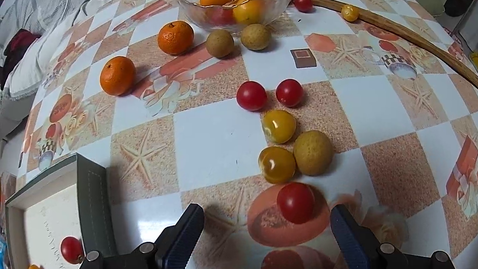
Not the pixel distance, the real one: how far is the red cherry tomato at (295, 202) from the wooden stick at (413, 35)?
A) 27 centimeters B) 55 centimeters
A) 27 centimeters

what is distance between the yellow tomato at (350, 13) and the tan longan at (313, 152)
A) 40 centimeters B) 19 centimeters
B) 19 centimeters

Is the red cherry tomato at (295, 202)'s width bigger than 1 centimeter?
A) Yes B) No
A) Yes

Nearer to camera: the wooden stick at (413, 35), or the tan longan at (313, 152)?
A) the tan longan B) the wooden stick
A) the tan longan

